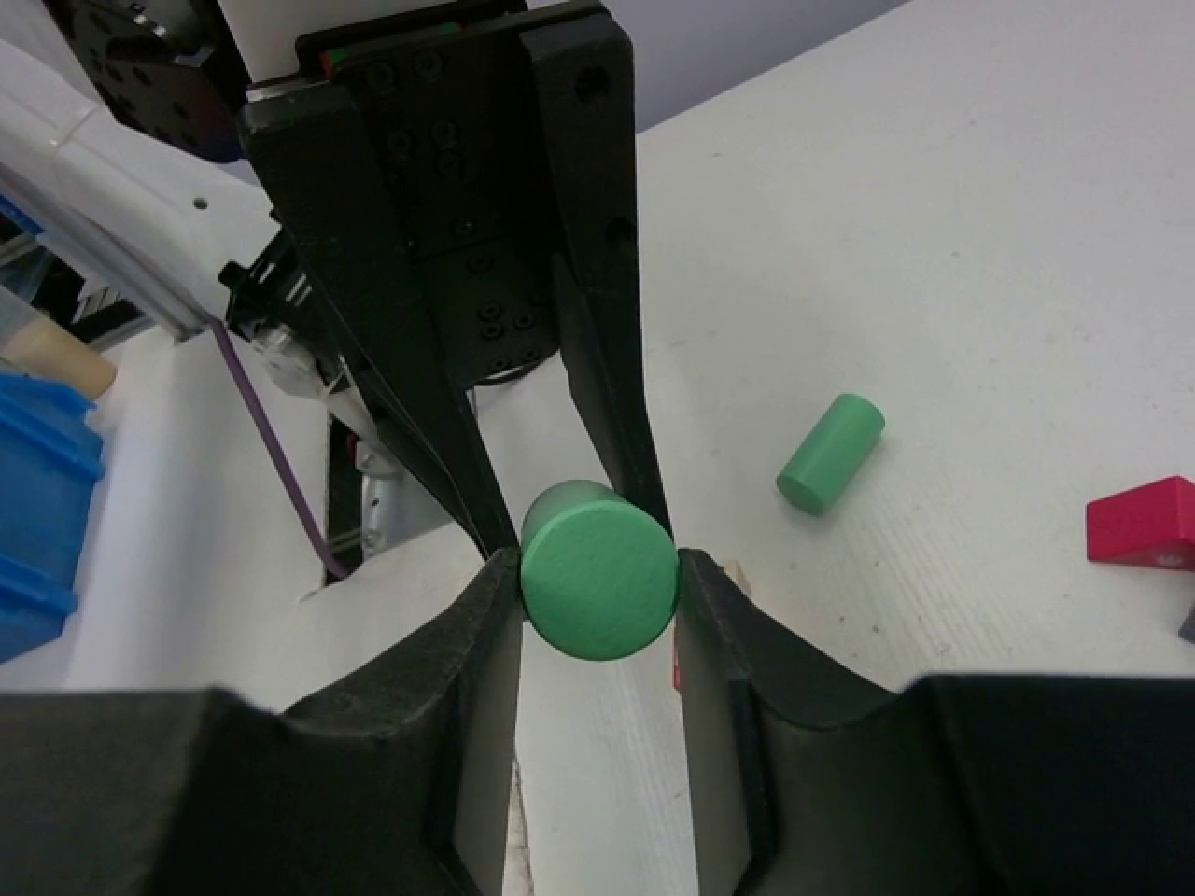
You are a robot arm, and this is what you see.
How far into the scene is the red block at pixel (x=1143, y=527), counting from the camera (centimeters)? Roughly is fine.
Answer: Approximately 30 cm.
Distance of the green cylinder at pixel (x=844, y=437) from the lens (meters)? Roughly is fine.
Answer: Roughly 0.37 m from the viewpoint.
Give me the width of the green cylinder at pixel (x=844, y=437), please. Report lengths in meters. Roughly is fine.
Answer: 0.03 m or so.
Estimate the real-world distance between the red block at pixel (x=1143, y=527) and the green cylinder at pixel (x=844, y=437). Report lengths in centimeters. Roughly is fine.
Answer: The distance is about 13 cm.
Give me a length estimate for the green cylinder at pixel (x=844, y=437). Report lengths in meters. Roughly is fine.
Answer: About 0.06 m.
